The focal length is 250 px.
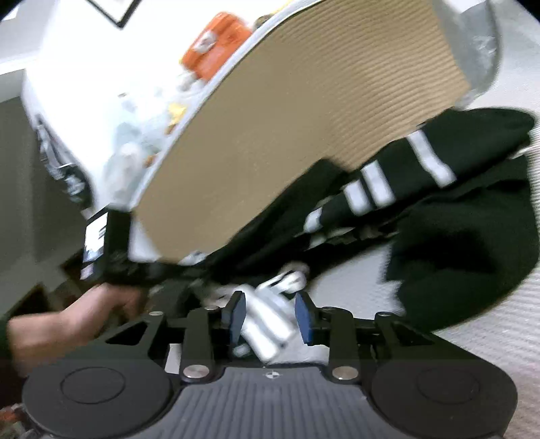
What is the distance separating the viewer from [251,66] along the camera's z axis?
0.402 meters

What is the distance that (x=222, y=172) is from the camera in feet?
1.748

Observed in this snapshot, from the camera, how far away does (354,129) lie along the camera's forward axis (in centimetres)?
39.2

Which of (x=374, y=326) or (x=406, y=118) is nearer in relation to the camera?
(x=374, y=326)

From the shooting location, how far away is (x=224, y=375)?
55 mm

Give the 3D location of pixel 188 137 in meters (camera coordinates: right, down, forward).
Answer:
(-0.193, -0.236, 0.523)

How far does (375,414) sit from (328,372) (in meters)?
0.017

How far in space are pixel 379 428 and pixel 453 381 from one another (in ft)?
0.084

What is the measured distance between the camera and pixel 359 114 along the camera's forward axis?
0.379 m

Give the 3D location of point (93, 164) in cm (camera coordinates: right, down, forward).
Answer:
(-72.7, -30.7, 80.6)

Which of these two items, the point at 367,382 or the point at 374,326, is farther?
the point at 374,326

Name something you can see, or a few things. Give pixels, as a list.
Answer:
- orange case [216, 44]
- small screen [98, 243]
- garment [456, 236]

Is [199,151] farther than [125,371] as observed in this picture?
Yes

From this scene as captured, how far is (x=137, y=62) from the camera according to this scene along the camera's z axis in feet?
1.926

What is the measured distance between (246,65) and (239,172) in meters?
0.228

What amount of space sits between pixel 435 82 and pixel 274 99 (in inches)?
11.90

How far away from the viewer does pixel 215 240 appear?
0.635 metres

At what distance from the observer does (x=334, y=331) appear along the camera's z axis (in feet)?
0.256
